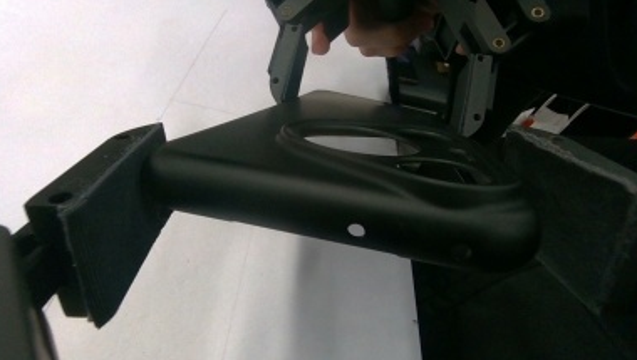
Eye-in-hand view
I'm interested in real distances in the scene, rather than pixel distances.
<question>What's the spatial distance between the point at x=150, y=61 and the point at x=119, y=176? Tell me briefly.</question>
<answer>Roughly 30.6 cm.</answer>
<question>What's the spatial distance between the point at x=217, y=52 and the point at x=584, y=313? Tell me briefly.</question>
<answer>Roughly 36.4 cm.</answer>
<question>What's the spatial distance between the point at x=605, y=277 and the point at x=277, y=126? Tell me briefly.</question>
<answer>Roughly 7.7 cm.</answer>
